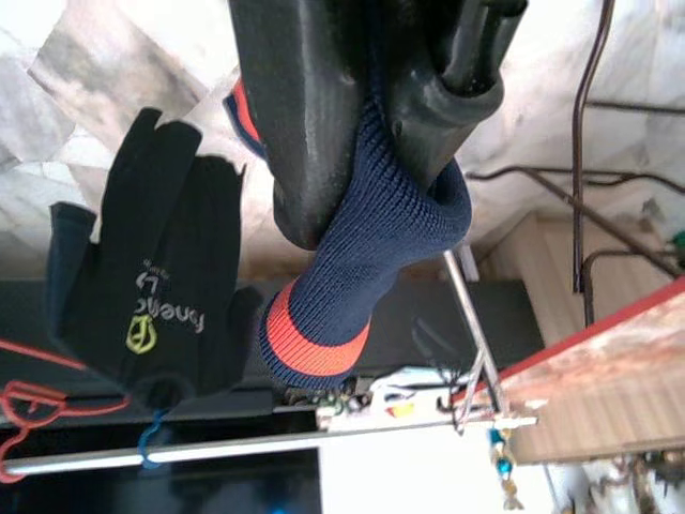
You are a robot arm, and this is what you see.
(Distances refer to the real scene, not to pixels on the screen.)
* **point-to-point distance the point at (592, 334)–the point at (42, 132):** 1325 mm.
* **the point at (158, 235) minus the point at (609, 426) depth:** -524 mm.
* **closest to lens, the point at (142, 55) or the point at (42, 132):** The point at (142, 55).
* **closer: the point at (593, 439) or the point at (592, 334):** The point at (592, 334).
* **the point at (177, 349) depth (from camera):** 730 mm.
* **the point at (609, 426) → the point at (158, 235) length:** 1372 mm.
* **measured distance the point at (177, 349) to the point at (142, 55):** 659 mm.
